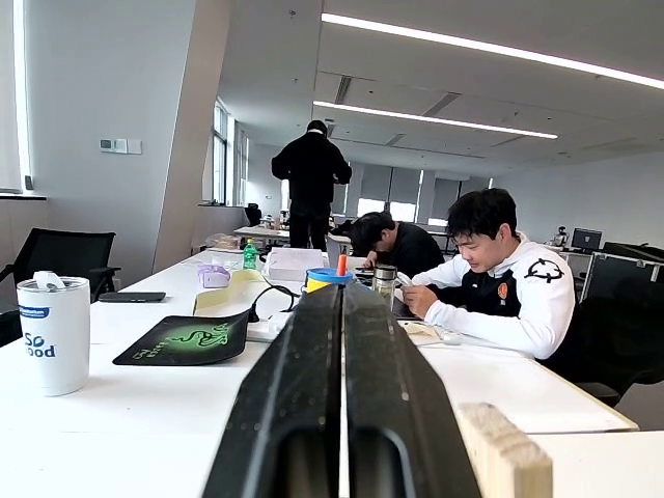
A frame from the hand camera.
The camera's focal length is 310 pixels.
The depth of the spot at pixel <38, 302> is 43.7 cm.
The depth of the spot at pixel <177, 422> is 44.5 cm.
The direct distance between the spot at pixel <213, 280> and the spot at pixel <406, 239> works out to 96.4 cm.
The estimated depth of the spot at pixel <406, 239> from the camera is 162.4 cm.
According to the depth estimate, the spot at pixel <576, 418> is 54.2 cm from the camera.
